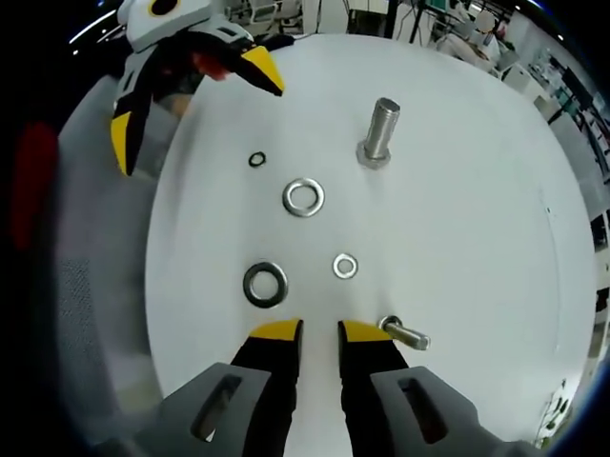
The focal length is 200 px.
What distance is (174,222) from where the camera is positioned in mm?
168

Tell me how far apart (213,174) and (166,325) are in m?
0.16

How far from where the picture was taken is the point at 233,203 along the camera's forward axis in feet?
0.56

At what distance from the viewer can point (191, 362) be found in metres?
0.13

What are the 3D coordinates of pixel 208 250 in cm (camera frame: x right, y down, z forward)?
(-9.1, 1.6, 15.9)

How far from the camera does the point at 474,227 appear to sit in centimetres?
15.7

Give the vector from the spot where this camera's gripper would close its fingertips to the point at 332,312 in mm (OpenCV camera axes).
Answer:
(10, -2, 17)

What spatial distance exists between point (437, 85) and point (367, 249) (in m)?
0.33

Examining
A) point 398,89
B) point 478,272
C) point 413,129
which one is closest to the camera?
point 478,272

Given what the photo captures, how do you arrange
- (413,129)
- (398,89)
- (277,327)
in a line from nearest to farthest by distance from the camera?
(277,327) → (413,129) → (398,89)

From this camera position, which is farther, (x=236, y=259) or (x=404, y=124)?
(x=404, y=124)

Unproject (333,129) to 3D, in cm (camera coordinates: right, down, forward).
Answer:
(2.1, -10.8, 19.2)

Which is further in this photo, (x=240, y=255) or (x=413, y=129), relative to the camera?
(x=413, y=129)

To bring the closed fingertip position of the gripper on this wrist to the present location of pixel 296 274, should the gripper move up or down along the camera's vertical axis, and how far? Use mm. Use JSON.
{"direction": "up", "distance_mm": 30}

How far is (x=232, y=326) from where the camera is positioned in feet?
0.46

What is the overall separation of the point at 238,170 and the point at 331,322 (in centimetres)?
15.8

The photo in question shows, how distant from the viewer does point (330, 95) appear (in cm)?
21.1

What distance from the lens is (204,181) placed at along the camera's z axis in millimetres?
179

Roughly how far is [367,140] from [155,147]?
0.27 meters

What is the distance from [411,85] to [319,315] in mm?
337

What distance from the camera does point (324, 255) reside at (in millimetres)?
155

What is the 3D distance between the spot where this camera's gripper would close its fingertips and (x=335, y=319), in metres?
0.02

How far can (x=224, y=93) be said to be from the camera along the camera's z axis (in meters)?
0.23

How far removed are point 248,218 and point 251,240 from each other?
0.02 m

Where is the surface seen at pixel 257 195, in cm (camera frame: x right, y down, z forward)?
(-4.8, -3.3, 17.2)

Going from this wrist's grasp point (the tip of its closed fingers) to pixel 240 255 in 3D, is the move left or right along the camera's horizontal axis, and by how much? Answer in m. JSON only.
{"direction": "left", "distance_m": 0.063}
